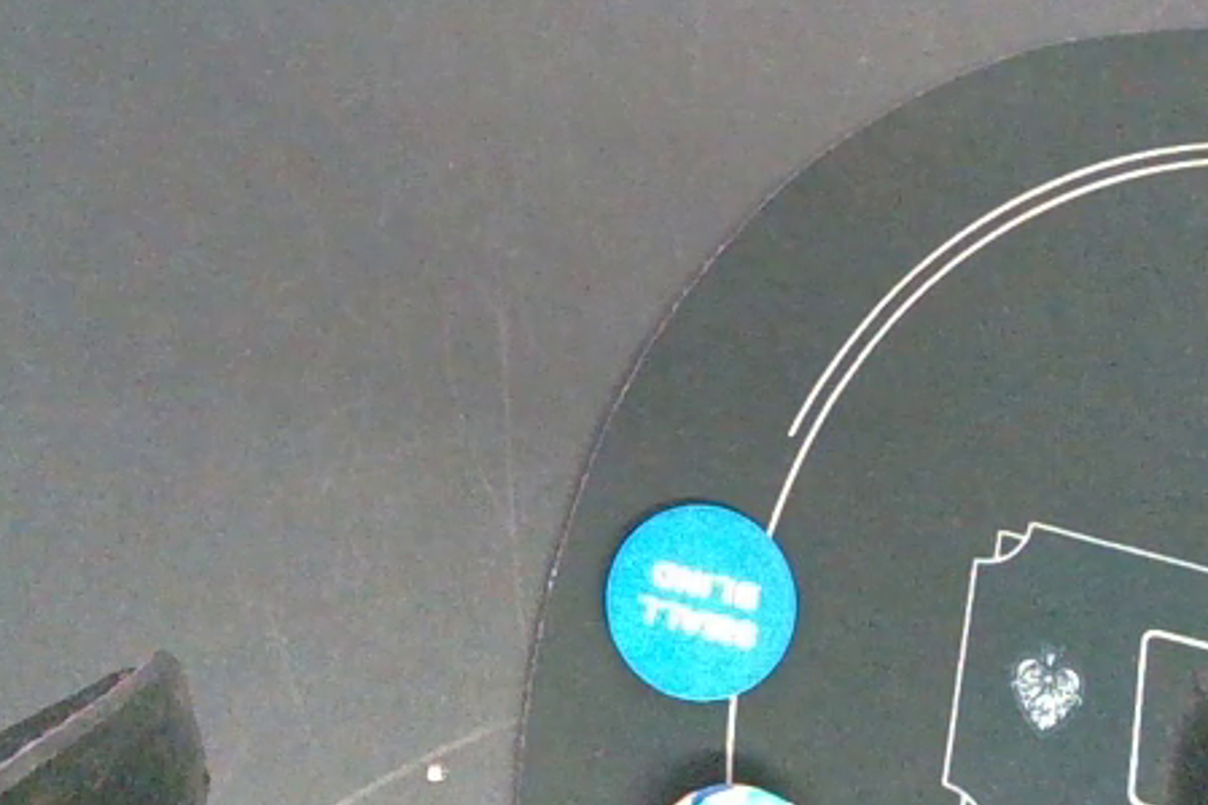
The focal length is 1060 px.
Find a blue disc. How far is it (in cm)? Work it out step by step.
Location: (703, 582)
Opposite edges: (700, 504), (700, 701)
Apparent span = 701 - 504 = 197 px
Actual span ≈ 4.9 cm
Depth = focal length · actual span / apparent span = 1060 · 4.9 / 197 = 26.4 cm
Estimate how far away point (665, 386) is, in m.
0.287
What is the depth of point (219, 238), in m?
0.285
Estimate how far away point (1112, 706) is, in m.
0.275
